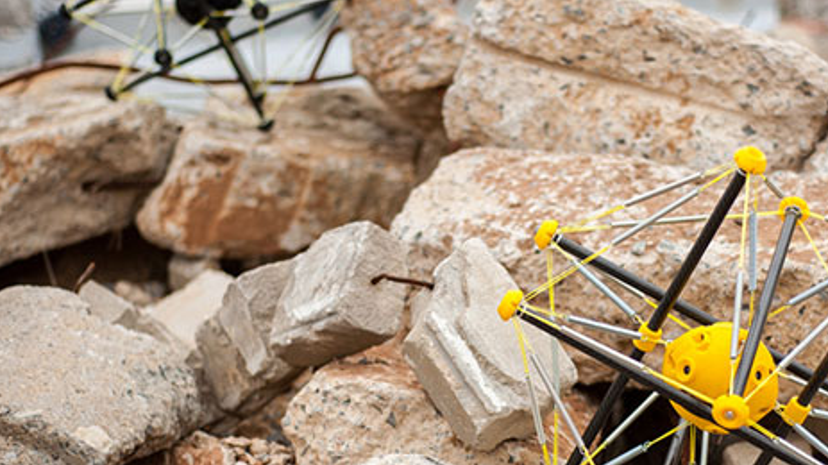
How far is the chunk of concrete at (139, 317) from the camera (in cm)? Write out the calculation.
Edges: (79, 287), (188, 351)
Real span ≈ 33.5 cm
Span in pixels = sqrt((188 - 79)^2 + (351 - 287)^2) = 126 px
Focal length ≈ 1180 px
Distance = focal length * real span / span in pixels = 1180 * 33.5 / 126 = 313.7 cm
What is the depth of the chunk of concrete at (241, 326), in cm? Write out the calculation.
Edges: (245, 272), (246, 412)
Real span ≈ 34.5 cm
Span in pixels = sqrt((246 - 245)^2 + (412 - 272)^2) = 140 px
Distance = focal length * real span / span in pixels = 1180 * 34.5 / 140 = 290.8 cm
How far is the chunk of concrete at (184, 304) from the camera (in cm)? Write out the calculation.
Edges: (223, 271), (180, 341)
Real span ≈ 24.6 cm
Span in pixels = sqrt((223 - 180)^2 + (341 - 271)^2) = 82 px
Distance = focal length * real span / span in pixels = 1180 * 24.6 / 82 = 354.0 cm
